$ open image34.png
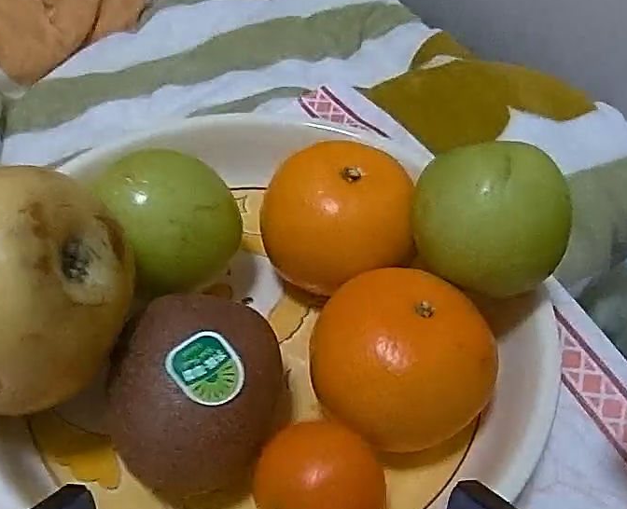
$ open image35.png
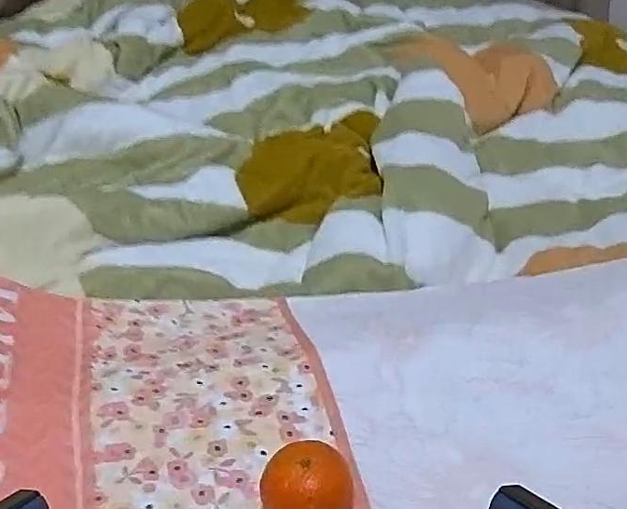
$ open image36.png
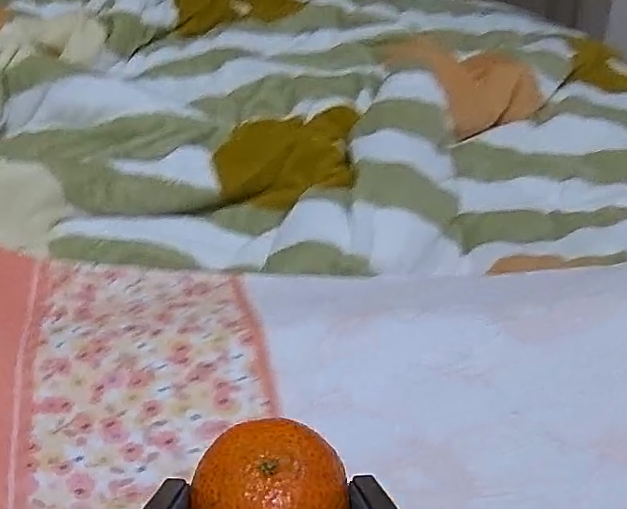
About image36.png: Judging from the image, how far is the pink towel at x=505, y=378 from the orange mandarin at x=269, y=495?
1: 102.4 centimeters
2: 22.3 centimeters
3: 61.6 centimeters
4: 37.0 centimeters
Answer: 2
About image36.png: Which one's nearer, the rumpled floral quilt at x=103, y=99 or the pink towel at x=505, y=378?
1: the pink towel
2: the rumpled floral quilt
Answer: 1
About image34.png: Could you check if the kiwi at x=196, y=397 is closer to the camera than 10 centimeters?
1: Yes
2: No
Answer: 2
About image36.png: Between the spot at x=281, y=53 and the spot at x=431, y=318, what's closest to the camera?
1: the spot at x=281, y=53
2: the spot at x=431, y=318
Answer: 2
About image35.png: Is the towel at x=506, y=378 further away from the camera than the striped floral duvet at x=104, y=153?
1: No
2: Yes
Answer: 1
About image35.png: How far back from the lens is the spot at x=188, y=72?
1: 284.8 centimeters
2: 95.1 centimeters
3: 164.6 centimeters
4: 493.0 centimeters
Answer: 2
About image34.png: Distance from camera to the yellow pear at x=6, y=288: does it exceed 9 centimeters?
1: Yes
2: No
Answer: 1
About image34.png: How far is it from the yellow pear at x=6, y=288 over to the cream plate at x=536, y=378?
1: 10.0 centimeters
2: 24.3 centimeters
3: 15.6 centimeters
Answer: 3
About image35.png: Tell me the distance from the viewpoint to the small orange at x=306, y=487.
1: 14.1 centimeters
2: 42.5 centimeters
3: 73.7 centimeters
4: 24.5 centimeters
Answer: 4
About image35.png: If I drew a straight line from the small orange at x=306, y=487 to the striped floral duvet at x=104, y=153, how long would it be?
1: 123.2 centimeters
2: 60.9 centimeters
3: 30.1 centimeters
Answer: 2
